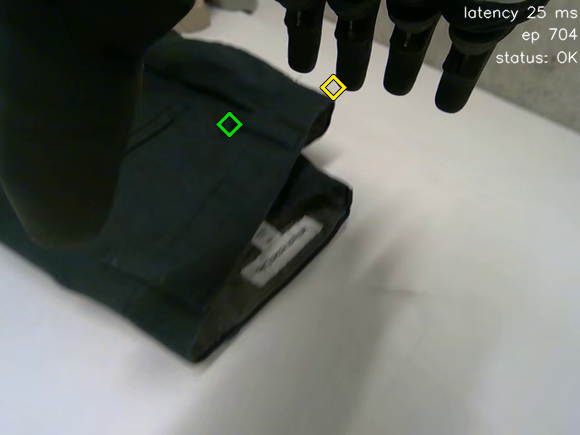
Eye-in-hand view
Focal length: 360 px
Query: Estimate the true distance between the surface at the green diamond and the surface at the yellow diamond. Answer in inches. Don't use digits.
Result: ten inches
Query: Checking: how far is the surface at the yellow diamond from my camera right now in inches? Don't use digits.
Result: eighteen inches
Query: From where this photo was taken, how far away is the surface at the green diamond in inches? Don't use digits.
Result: ten inches
